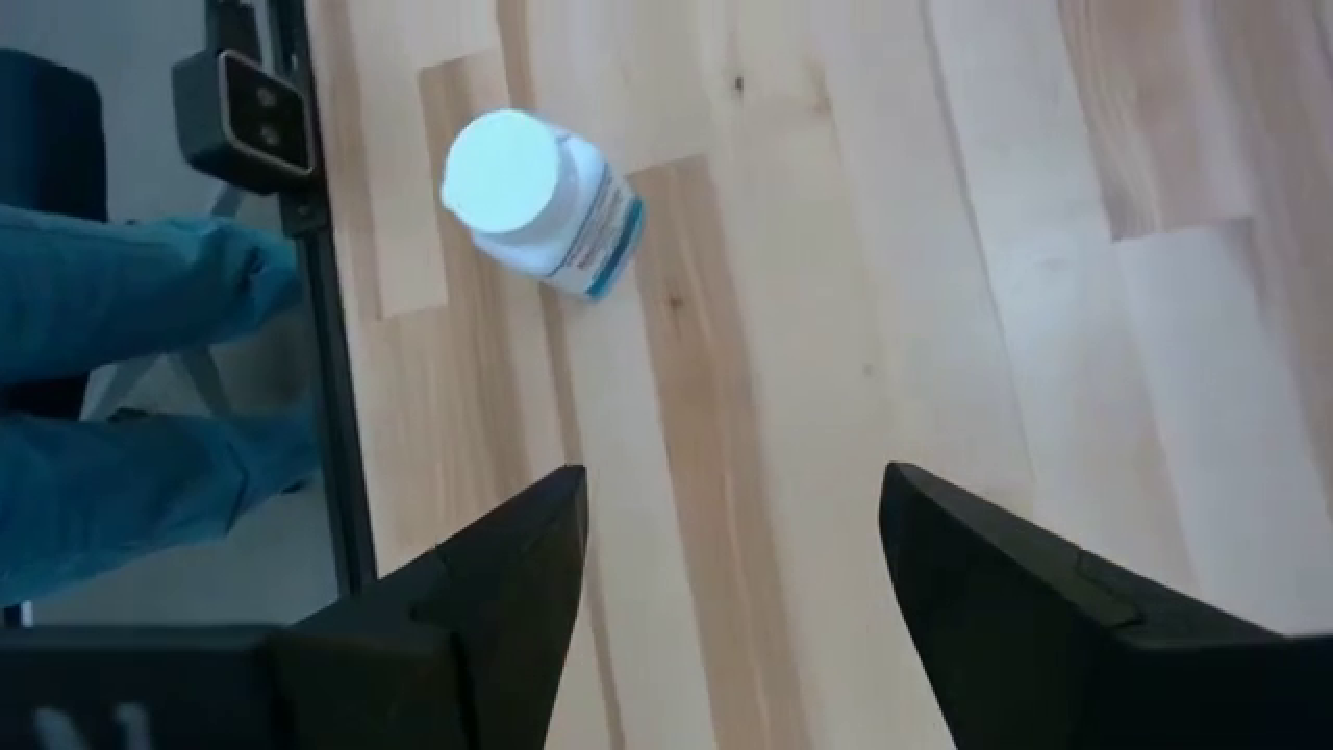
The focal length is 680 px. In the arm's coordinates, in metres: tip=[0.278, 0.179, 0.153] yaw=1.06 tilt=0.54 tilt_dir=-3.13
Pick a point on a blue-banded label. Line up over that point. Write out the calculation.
Blue-banded label: pixel (602, 240)
Going straight down, the gripper lands at: (823, 470)
Error right in the image: about -0.075 m
Error up in the image: about 0.084 m
Image right, in the arm's axes = (cos(yaw), sin(yaw)) = (cos(1.06), sin(1.06)) = (0.489, 0.872)
Image up, in the arm's axes = (-sin(yaw), cos(yaw)) = (-0.872, 0.489)
Move = error right * image right + error up * image up = -0.075 * (0.489, 0.872) + 0.084 * (-0.872, 0.489) = (-0.110, -0.024) m
New position = tip + move = (0.278, 0.179) + (-0.110, -0.024) = (0.168, 0.155) m
Length of the move = sqrt((-0.110)^2 + (-0.024)^2) = 0.113 m
Lined up already (within 0.02 m)? 0.113 >= 0.02, so no
